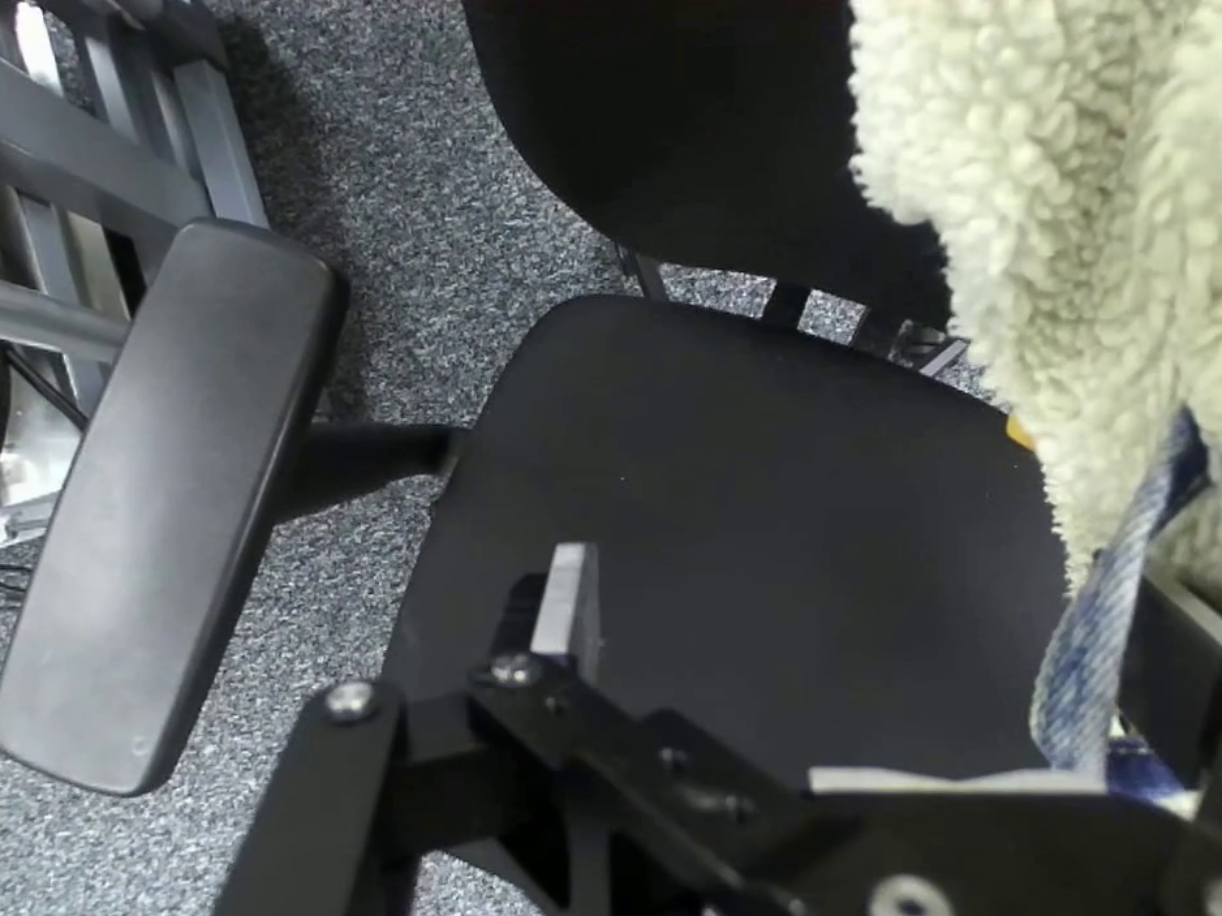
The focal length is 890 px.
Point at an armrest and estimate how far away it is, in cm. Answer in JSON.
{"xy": [160, 525], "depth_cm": 36.0}
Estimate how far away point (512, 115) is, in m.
0.40
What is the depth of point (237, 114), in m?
1.11
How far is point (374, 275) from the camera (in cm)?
110.4
